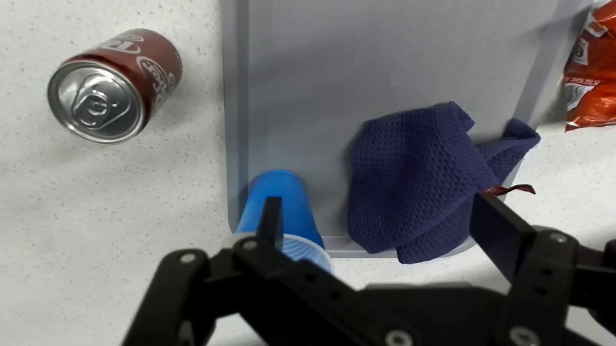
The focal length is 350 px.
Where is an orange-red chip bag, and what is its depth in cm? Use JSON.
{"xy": [589, 80], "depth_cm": 32.6}
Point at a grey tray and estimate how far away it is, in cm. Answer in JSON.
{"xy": [337, 63], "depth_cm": 31.5}
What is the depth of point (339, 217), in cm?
40.6
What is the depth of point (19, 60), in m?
0.29
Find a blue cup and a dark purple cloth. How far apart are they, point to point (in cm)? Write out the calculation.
Blue cup: pixel (276, 183), depth ≈ 33.9 cm
Dark purple cloth: pixel (422, 168), depth ≈ 30.3 cm
Offset in the image plane ≈ 13.0 cm
Depth offset = 33.9 - 30.3 = 3.6 cm
Total distance = √(offset in the image plane² + depth offset²) = √(13.0² + 3.6²) = 13.5 cm
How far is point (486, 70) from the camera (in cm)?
33.1
